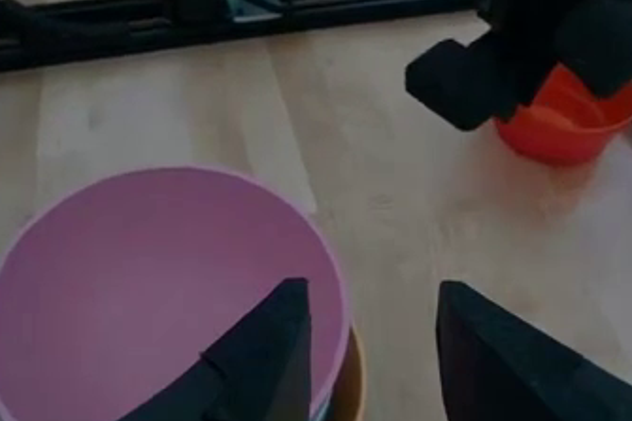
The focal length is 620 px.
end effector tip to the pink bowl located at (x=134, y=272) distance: 226 millimetres
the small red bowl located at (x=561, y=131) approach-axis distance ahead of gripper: 377 millimetres
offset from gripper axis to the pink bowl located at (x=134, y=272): left 100 millimetres, down 86 millimetres
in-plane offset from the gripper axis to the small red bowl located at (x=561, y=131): right 186 millimetres, down 60 millimetres
